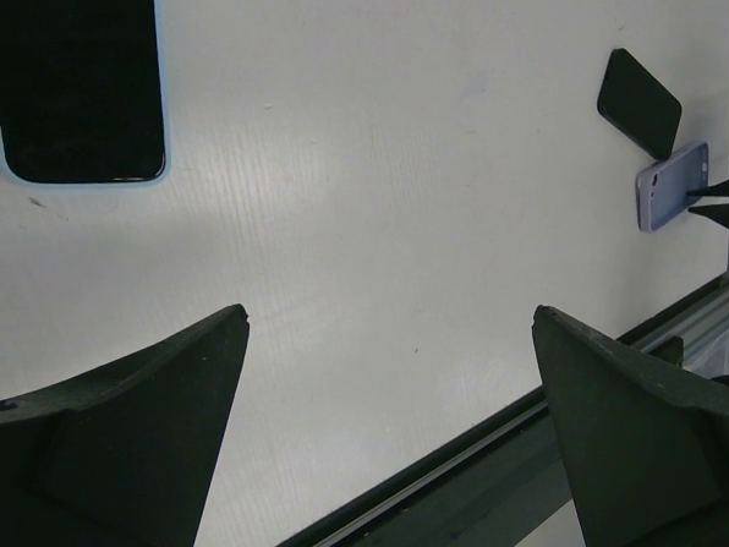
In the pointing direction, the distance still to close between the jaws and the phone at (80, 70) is 0.136 m.
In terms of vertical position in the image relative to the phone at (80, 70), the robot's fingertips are further down.
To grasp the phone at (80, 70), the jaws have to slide left.
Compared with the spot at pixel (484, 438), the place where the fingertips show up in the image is higher.
